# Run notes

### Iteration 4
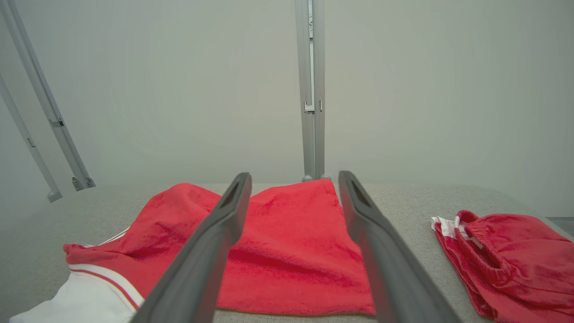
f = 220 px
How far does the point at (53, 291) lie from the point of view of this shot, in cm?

The camera is 27.2 cm from the point at (53, 291).

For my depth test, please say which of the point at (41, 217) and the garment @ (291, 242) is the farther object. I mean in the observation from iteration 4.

That's the point at (41, 217).


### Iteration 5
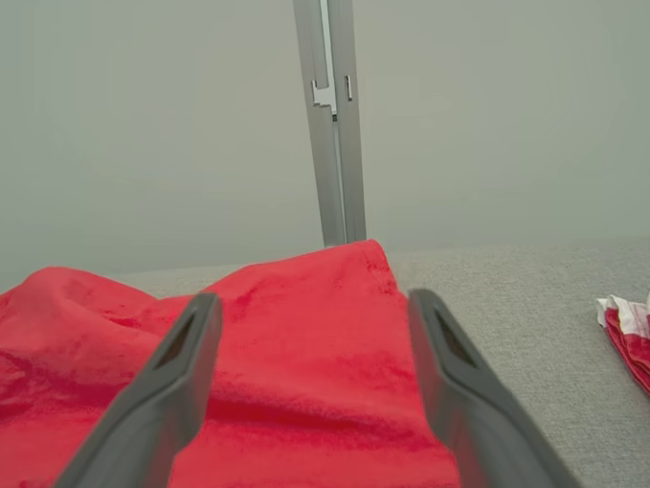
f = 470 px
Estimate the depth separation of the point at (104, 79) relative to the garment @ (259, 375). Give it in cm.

42.6 cm more distance.

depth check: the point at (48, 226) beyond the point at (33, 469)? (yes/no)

Yes

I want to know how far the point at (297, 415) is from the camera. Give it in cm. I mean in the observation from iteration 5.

I'd estimate 25.8 cm.

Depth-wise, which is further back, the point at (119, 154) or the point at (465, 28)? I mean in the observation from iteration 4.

The point at (119, 154), by depth.

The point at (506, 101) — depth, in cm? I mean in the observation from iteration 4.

62.5 cm, roughly.

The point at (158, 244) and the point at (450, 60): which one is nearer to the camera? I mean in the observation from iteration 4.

The point at (158, 244) sits closer.

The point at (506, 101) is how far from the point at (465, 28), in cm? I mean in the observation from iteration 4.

They're about 25.3 cm apart.

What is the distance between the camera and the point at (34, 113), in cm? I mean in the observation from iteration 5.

I'd say 72.2 cm.

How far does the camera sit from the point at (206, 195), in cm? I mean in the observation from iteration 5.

Close to 76.8 cm.

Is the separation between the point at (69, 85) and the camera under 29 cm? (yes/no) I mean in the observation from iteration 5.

No

